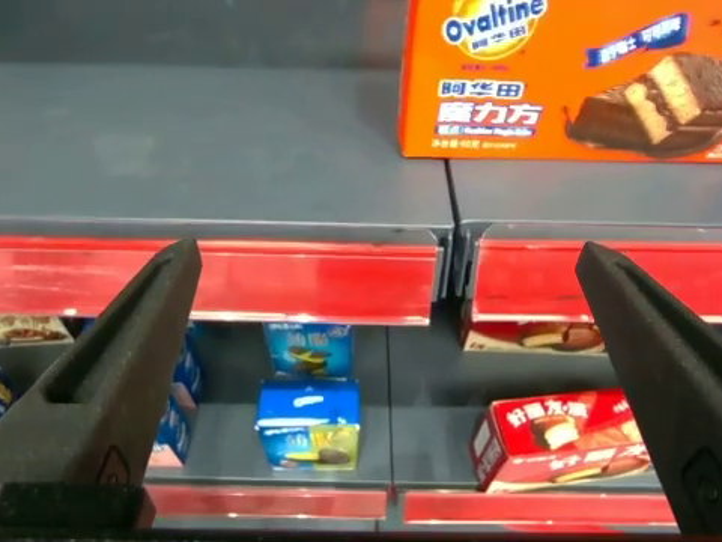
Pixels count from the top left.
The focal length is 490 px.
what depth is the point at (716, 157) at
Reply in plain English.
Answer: The z-distance from the camera to the point at (716, 157) is 235 mm.
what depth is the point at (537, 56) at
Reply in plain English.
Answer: The z-distance from the camera to the point at (537, 56) is 198 mm.
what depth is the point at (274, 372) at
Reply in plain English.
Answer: The z-distance from the camera to the point at (274, 372) is 582 mm.
